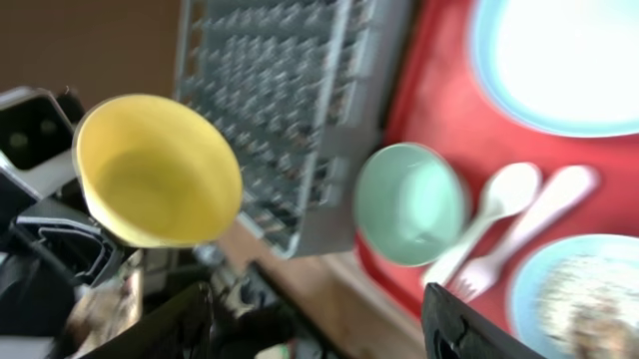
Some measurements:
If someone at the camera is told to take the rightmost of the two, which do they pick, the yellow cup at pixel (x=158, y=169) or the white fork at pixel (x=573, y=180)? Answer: the white fork
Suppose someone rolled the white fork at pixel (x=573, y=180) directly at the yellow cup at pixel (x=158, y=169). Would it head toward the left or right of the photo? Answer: left
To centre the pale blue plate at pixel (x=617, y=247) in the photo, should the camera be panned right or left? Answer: right
